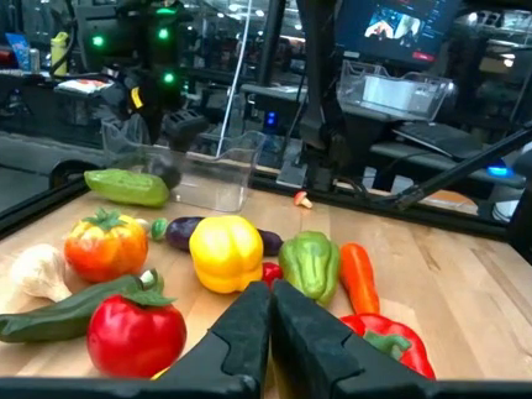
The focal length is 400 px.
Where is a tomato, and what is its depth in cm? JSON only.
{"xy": [108, 239], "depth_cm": 38.9}
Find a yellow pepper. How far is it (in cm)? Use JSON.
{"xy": [225, 242], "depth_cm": 40.7}
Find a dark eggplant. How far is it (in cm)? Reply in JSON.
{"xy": [182, 227], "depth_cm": 48.9}
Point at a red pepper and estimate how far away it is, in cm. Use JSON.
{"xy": [390, 335], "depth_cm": 27.3}
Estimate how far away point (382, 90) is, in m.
1.22
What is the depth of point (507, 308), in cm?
49.5
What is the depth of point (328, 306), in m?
0.44
